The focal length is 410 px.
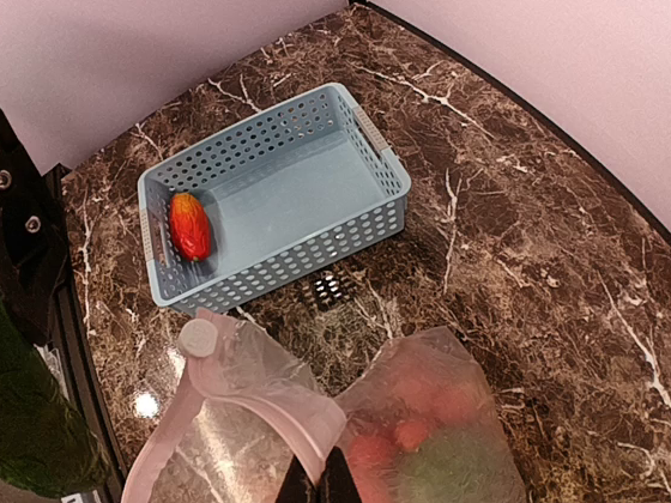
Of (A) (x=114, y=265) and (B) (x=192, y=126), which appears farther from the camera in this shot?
(B) (x=192, y=126)

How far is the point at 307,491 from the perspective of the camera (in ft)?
0.237

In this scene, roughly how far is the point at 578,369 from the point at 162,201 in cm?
54.0

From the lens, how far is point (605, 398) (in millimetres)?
344

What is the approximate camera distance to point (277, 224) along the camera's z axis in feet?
1.679

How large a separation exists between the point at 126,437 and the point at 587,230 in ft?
1.995

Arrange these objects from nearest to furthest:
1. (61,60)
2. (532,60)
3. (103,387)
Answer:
(103,387) < (532,60) < (61,60)

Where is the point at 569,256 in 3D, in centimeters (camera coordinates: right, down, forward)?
(27.1, 0.6, 42.3)

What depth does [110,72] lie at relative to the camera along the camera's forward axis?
0.623m

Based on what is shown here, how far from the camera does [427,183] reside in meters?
0.502

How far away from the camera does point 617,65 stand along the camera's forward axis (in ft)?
1.219

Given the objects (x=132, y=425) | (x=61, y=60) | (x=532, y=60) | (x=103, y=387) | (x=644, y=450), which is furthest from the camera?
(x=61, y=60)

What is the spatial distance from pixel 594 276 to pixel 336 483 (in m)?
0.445

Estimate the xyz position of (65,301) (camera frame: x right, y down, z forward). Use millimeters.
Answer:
(-409, 75, 526)

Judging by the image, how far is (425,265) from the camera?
45.3 centimetres

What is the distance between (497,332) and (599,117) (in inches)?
12.46

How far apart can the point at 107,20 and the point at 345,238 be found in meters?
0.562

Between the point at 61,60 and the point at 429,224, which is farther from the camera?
the point at 61,60

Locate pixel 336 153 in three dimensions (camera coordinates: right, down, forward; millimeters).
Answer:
(1, -132, 547)

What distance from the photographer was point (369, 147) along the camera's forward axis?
47.9 cm

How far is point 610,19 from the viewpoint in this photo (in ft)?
1.122

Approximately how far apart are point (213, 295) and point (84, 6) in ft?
1.785

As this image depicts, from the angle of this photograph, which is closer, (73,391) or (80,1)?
(73,391)
